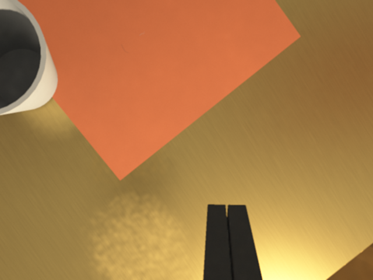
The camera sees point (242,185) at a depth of 32.2 centimeters.
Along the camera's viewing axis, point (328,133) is 33.5 centimeters out.
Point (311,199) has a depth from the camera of 33.3 centimeters.
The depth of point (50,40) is 29.2 centimeters.
